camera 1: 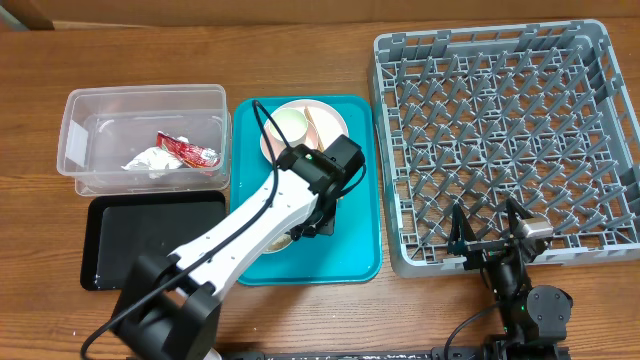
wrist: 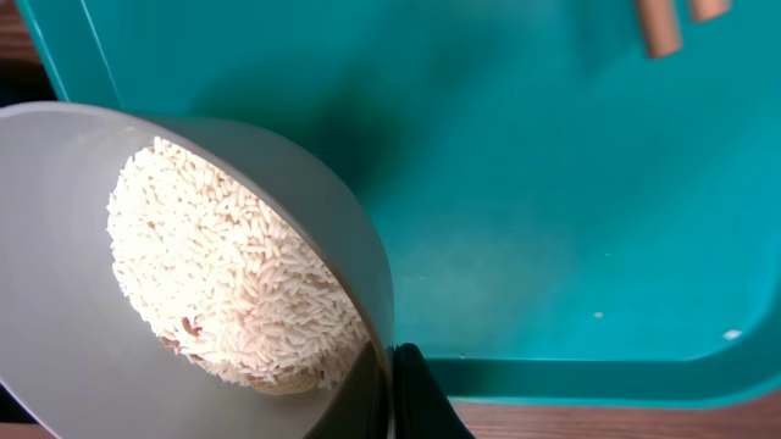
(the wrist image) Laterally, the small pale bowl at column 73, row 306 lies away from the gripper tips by 98 millimetres left.
